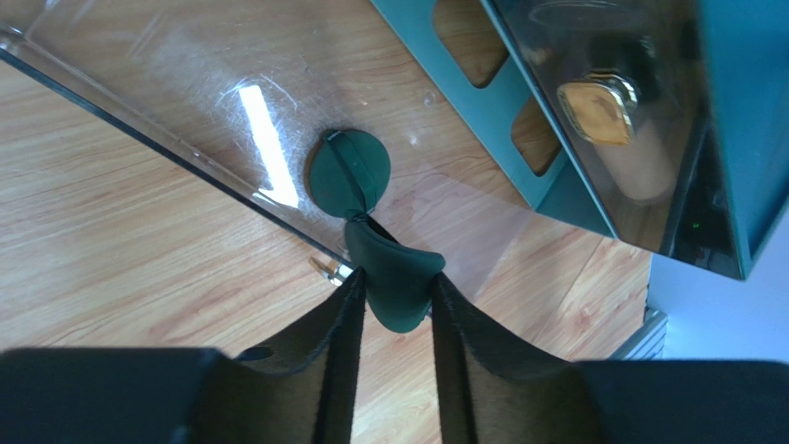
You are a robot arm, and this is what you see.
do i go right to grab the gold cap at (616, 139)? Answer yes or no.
yes
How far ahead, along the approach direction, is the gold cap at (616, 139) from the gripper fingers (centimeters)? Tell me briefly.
Something like 5.9 cm.
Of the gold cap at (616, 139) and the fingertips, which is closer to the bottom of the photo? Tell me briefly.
The fingertips are nearer the bottom of the photo than the gold cap at (616, 139).
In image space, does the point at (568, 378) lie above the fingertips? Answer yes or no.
No.
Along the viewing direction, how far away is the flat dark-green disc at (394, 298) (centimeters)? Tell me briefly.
About 13.3 cm from the camera.
